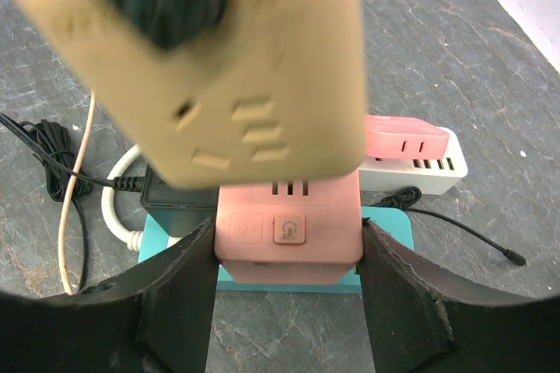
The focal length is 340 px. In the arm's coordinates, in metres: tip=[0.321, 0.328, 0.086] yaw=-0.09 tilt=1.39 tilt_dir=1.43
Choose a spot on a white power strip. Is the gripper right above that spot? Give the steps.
White power strip: pixel (388, 175)
Going straight down, the gripper lands at: (290, 225)
Gap right in the picture ≈ 0.091 m
Gap up in the picture ≈ 0.071 m
Picture right, in the arm's axes = (cos(yaw), sin(yaw)) = (cos(-0.09), sin(-0.09)) = (0.996, -0.090)
Picture up, in the arm's axes = (-sin(yaw), cos(yaw)) = (0.090, 0.996)
Move = gap right × picture right + gap up × picture up = 0.091 × (0.996, -0.090) + 0.071 × (0.090, 0.996) = (0.097, 0.063) m
New position = tip + move = (0.321, 0.328) + (0.097, 0.063) = (0.418, 0.391) m
Length of the move = √(0.097² + 0.063²) = 0.116 m
Lined up (within 0.02 m)? 0.116 ≥ 0.02, so no
